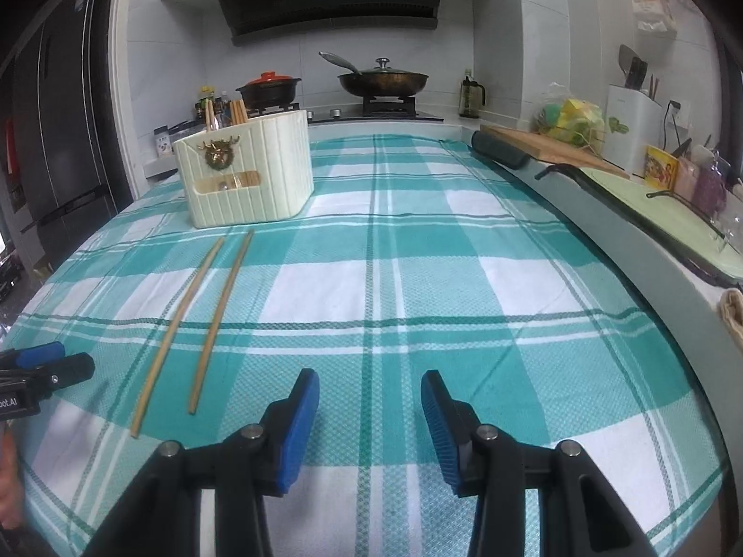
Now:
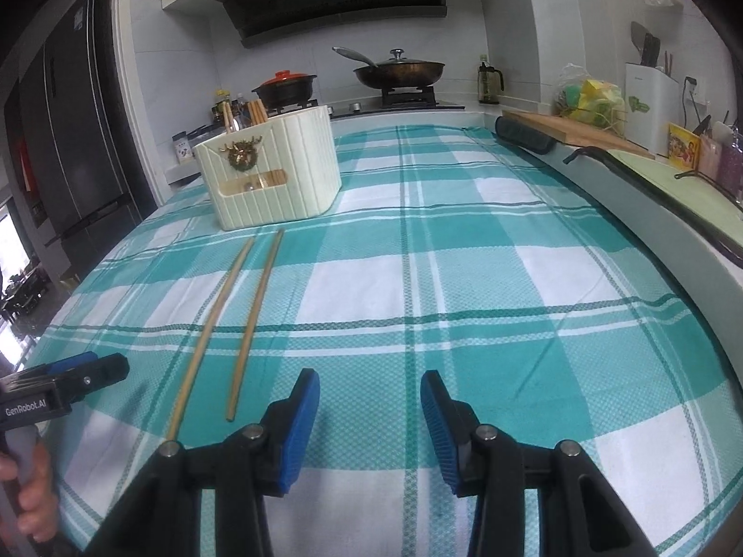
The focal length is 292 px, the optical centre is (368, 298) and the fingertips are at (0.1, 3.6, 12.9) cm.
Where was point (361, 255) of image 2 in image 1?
[327, 259]
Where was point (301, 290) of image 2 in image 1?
[266, 290]
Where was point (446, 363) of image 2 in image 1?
[403, 366]
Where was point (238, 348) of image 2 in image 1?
[202, 343]
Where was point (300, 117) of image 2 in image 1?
[278, 120]
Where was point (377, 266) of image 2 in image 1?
[342, 270]
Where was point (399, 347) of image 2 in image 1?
[357, 349]
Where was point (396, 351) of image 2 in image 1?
[354, 352]
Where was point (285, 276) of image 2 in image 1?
[252, 276]
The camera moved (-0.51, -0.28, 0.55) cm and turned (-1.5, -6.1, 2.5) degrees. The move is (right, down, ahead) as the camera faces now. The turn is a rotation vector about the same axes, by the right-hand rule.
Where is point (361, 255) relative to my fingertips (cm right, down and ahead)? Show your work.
Match in image 1: (327, 259)
Lens distortion: small
With the camera's turn undone = (327, 259) rotated by (1.5, 6.1, -2.5) degrees = (356, 253)
Parallax in x = 356 - 361 = -5 px, too small to triangulate
Depth ≈ 25.5 cm
Right of the camera = (x - centre x) * depth / focal length = (361 - 368) * 25.5 / 292 = -0.6 cm
Down from the camera = (y - centre y) * depth / focal length = (255 - 298) * 25.5 / 292 = -3.8 cm
From the fingertips = (right, down, depth) - fingertips = (-0.6, -3.8, 25.5) - (0.1, 3.6, 12.9) = (-0.7, -7.4, 12.6) cm
Between the fingers? no
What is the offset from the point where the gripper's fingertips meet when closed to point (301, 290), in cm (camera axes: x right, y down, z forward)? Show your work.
Match in image 1: (266, 290)
Lens distortion: small
With the camera's turn undone = (266, 290) rotated by (1.5, 6.1, -2.5) degrees = (299, 286)
Parallax in y = 286 - 290 = -4 px, too small to triangulate
Depth ≈ 22.8 cm
Right of the camera = (x - centre x) * depth / focal length = (301 - 368) * 22.8 / 292 = -5.2 cm
Down from the camera = (y - centre y) * depth / focal length = (290 - 298) * 22.8 / 292 = -0.6 cm
From the fingertips = (right, down, depth) - fingertips = (-5.2, -0.6, 22.8) - (0.1, 3.6, 12.9) = (-5.3, -4.2, 9.9) cm
Between the fingers? no
